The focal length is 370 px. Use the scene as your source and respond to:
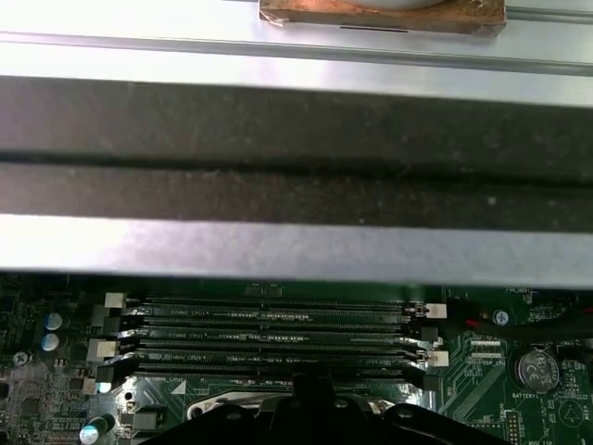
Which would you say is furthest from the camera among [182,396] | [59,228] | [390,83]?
[390,83]

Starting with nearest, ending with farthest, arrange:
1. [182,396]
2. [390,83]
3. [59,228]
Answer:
1. [59,228]
2. [182,396]
3. [390,83]

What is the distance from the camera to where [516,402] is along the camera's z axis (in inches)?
6.89

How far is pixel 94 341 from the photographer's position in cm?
16.4

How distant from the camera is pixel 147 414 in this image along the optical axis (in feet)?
0.521

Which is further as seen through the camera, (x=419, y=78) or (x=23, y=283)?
(x=419, y=78)

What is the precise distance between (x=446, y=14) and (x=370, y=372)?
21.8 centimetres

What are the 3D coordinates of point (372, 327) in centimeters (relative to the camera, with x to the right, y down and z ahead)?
(3.6, 4.8, 17.6)

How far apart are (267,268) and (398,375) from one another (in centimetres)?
16.1

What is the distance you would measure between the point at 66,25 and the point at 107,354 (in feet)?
0.662

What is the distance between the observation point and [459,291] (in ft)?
0.602

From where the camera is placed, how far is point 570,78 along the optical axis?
23.9 centimetres

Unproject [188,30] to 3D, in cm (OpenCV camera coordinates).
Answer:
(-6.8, -12.4, 22.8)

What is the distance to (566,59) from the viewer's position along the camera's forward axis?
0.788 feet

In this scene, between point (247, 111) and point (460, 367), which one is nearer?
point (247, 111)

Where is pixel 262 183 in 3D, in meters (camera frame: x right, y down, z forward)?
(-0.003, -0.004, 0.035)

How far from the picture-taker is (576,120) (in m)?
0.036

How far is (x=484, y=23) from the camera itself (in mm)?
229

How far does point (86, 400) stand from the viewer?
0.165 m

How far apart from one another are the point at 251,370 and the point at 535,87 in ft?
0.807

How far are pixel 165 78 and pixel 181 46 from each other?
0.023 meters

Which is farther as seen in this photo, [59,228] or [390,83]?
[390,83]

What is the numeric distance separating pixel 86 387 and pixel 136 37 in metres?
0.200
